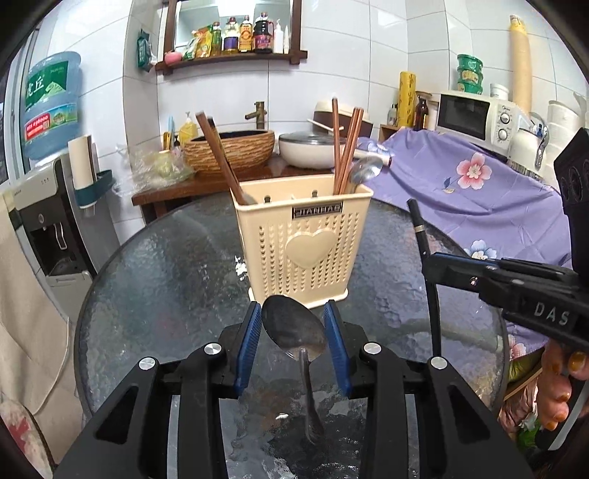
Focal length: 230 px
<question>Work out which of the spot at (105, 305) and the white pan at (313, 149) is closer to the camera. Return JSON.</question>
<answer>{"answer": "spot at (105, 305)"}</answer>
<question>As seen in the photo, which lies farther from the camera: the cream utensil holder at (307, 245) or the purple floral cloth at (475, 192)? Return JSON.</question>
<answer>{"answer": "purple floral cloth"}</answer>
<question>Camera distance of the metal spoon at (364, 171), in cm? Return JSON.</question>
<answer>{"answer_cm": 24.7}</answer>
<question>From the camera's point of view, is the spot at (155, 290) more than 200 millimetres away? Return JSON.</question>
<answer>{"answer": true}</answer>
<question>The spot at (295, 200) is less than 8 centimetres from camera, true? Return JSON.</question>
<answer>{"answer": false}</answer>
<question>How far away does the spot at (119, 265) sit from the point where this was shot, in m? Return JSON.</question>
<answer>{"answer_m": 0.357}</answer>
